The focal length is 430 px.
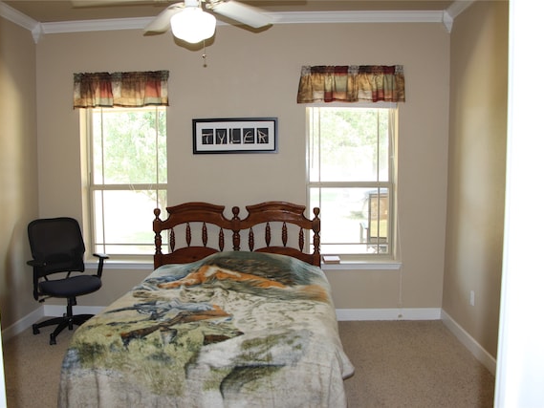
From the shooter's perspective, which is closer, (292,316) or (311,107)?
(292,316)

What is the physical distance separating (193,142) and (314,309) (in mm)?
2164

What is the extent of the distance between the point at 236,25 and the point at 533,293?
12.5ft

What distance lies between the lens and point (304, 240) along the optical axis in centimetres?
414

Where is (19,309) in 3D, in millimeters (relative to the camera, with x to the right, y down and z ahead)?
(-2345, 977, 3887)

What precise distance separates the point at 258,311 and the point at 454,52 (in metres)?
2.99

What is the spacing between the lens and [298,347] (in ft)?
7.25

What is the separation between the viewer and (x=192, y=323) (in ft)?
7.91

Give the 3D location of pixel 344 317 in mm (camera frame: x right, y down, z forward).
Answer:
(707, 1109, 4176)

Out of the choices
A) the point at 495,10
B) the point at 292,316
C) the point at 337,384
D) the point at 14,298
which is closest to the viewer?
the point at 337,384

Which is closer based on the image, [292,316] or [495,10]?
[292,316]

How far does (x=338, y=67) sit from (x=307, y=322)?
8.28ft

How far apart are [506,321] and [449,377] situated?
8.82ft

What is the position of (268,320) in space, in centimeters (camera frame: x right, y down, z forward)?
(-2, 68, 248)

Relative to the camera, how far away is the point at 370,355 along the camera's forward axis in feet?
11.1

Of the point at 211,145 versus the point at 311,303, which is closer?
the point at 311,303

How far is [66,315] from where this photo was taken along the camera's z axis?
3868 mm

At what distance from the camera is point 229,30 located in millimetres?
4036

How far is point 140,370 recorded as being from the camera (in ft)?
7.11

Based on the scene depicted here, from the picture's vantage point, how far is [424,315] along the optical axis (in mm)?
4184

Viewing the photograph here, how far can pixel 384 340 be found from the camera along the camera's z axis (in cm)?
367

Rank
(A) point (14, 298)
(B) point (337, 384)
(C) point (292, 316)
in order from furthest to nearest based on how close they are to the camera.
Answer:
1. (A) point (14, 298)
2. (C) point (292, 316)
3. (B) point (337, 384)

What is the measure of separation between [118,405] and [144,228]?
2383 mm
